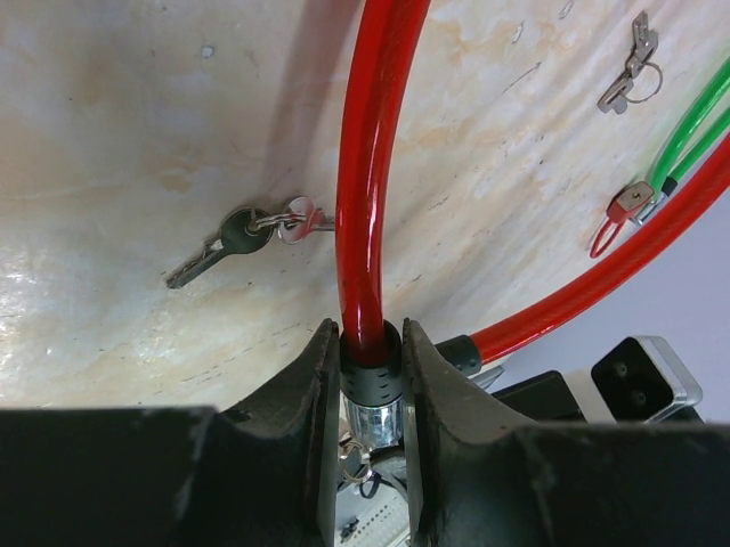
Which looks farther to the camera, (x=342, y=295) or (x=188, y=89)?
(x=342, y=295)

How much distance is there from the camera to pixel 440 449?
68mm

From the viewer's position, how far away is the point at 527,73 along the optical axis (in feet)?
0.525

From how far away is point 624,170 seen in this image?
360 millimetres

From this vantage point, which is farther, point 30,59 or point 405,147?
point 405,147

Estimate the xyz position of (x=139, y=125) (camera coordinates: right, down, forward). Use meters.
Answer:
(-0.044, -0.028, 0.084)

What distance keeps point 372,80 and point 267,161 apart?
0.034 meters

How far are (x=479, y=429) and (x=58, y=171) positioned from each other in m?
0.085

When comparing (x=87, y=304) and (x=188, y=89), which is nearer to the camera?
(x=188, y=89)

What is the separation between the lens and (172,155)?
0.305ft

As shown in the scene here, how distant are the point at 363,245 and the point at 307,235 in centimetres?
3.6

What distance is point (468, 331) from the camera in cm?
40.0

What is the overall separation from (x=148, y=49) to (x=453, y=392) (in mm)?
84

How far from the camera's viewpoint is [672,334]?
2.171ft

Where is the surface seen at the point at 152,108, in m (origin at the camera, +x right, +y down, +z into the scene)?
(-0.041, -0.031, 0.084)

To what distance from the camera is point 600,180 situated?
1.090ft

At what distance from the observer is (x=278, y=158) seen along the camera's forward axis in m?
0.113
